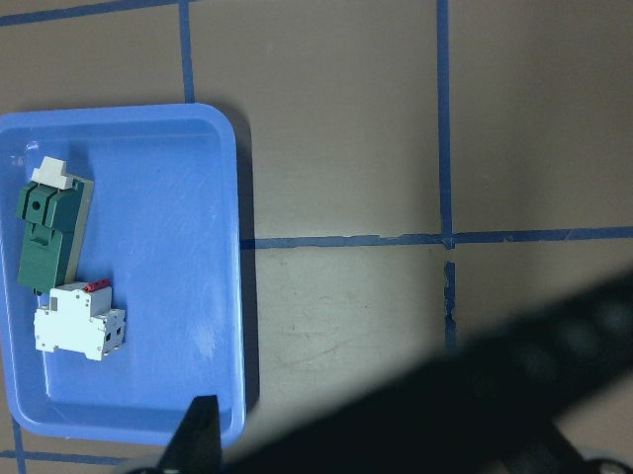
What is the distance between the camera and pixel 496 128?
1.332 feet

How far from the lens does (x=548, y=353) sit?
0.422 metres

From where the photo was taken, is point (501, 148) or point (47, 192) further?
point (47, 192)

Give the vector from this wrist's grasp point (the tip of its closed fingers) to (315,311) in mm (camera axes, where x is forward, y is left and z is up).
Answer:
(291, 17, -14)

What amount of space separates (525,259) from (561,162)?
0.090 metres

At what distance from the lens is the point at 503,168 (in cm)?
40.9

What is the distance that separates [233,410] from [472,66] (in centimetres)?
38.7

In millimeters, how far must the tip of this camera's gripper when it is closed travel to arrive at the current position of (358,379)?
305

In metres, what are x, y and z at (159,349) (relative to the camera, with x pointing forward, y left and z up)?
(0.479, 0.166, -0.115)

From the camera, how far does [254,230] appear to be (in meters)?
0.450

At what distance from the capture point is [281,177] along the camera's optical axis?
44.0cm

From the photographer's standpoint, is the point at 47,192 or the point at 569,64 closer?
the point at 569,64

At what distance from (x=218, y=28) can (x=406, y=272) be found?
0.291 m

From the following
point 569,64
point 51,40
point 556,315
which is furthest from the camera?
point 51,40

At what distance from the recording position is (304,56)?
16.67 inches

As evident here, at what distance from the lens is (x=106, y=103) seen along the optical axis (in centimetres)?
45.7

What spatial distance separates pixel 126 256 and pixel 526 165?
39.7cm

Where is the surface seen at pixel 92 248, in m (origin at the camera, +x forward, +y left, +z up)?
(0.476, 0.235, -0.010)

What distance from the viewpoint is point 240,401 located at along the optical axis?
442 millimetres

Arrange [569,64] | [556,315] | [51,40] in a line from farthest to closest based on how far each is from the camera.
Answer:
[51,40] → [556,315] → [569,64]

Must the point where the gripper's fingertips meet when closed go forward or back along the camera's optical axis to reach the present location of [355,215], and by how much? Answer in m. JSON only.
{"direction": "forward", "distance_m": 0.274}

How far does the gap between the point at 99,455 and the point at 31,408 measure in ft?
0.295

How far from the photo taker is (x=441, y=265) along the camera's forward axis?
16.82 inches

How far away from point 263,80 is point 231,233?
14.7 cm

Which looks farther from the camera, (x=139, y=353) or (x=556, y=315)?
(x=139, y=353)

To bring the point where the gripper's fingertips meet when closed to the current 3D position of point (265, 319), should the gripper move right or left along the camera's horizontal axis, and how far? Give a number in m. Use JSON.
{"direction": "left", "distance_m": 0.066}

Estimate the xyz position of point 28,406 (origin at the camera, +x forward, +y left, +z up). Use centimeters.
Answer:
(48.8, 31.1, -18.0)
